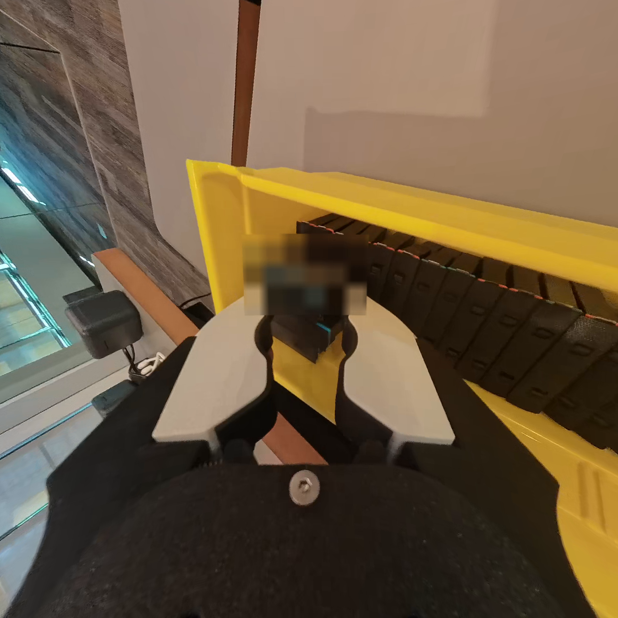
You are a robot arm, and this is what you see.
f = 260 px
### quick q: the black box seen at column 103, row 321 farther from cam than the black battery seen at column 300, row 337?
yes

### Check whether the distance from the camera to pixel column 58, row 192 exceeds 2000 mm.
yes

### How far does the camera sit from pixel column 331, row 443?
In this image, the depth of pixel column 331, row 443 is roughly 266 mm.

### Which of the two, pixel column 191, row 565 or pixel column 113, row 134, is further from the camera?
Of pixel column 191, row 565 and pixel column 113, row 134, the more remote from the camera is pixel column 113, row 134.

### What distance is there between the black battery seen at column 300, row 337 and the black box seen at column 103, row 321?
The segment joining the black battery seen at column 300, row 337 and the black box seen at column 103, row 321 has a length of 279 mm.

